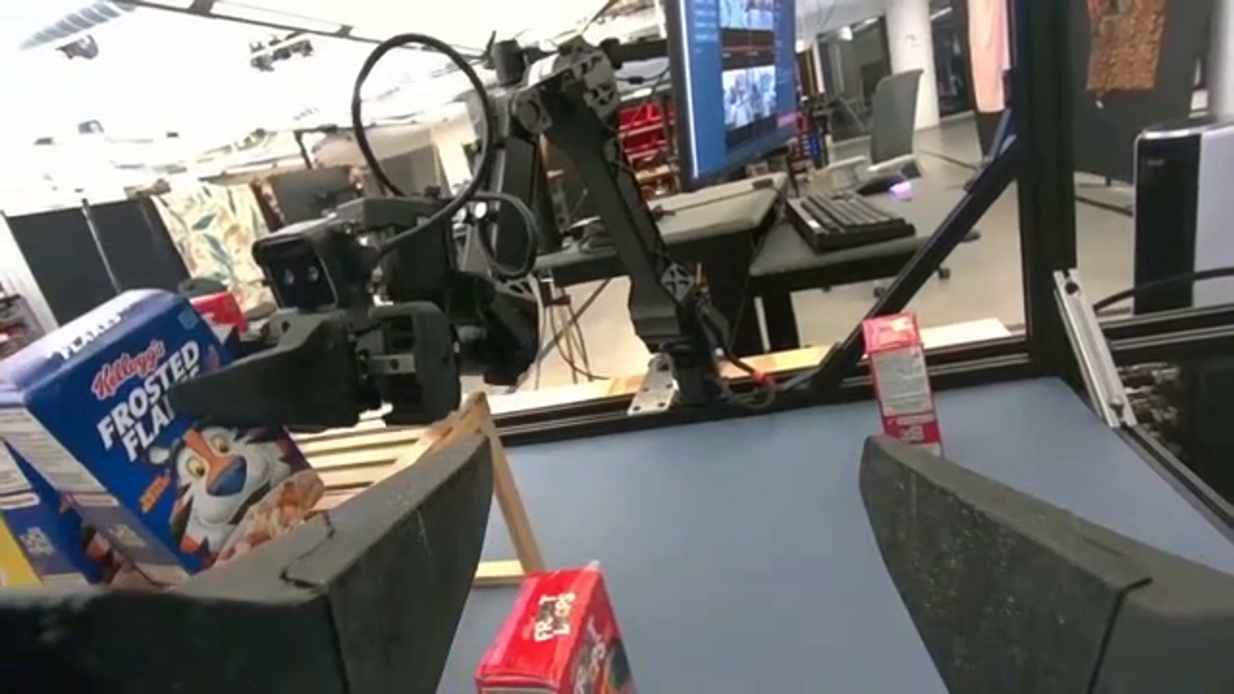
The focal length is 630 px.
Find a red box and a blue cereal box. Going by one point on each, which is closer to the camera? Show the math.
Red box: at (893, 336), depth: about 50.6 cm
Blue cereal box: at (189, 488), depth: about 25.5 cm
Comparison: 25.5 < 50.6
Answer: blue cereal box
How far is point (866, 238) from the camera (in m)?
1.046
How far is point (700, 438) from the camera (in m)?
0.689
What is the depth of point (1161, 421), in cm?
62.0
